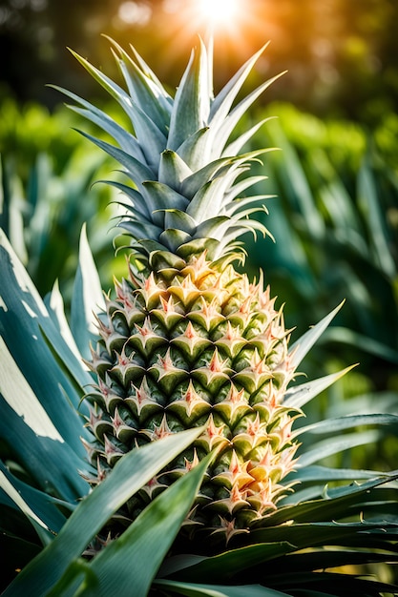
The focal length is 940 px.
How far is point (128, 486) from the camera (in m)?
0.483
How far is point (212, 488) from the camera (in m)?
0.583
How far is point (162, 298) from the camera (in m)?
0.587
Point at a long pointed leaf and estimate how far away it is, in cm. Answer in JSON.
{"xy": [146, 540], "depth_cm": 47.7}
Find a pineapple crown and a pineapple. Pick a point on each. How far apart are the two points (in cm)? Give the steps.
Pineapple crown: pixel (180, 157), depth ≈ 59.8 cm
Pineapple: pixel (191, 301), depth ≈ 59.6 cm
Gap across the image ≈ 9.2 cm
Depth gap = 59.8 − 59.6 = 0.2 cm
Total distance = √(gap across the image² + depth gap²) = √(9.2² + 0.2²) = 9.2 cm
